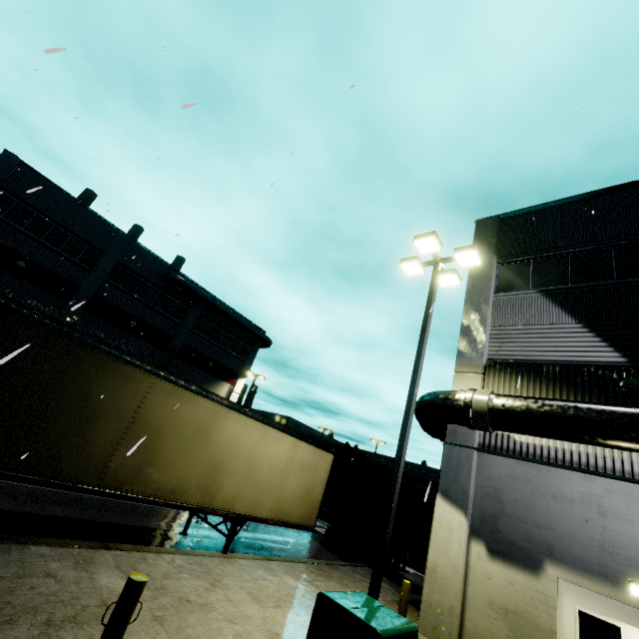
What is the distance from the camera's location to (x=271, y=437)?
1022 centimetres

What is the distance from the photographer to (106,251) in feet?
83.7

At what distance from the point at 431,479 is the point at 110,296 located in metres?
63.3

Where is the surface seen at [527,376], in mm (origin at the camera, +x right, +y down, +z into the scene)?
(6663, 1838, 10227)

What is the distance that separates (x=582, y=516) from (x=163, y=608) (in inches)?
373

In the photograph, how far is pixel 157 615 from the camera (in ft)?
17.0

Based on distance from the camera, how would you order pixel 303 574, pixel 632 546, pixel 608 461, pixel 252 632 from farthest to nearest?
pixel 303 574
pixel 608 461
pixel 632 546
pixel 252 632

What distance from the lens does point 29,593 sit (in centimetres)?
461

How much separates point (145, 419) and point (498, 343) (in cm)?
1122

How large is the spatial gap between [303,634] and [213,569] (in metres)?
2.72

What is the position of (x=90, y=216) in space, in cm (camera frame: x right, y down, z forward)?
(-1782, -804, 2484)

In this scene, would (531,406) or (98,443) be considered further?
(531,406)

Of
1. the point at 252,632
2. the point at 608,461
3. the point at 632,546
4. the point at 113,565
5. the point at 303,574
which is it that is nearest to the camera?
the point at 252,632

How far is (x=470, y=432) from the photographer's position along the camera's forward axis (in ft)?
33.4

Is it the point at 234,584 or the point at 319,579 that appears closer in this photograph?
the point at 234,584

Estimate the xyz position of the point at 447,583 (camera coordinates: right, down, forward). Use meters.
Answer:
(3.45, 7.11, 8.60)

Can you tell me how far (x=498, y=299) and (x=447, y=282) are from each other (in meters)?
2.91

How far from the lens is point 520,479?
898cm

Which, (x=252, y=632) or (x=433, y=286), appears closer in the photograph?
(x=252, y=632)

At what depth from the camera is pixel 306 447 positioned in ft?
37.2

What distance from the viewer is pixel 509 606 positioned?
7.84m

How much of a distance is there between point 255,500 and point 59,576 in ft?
16.7

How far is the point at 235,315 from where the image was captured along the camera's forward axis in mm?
32531
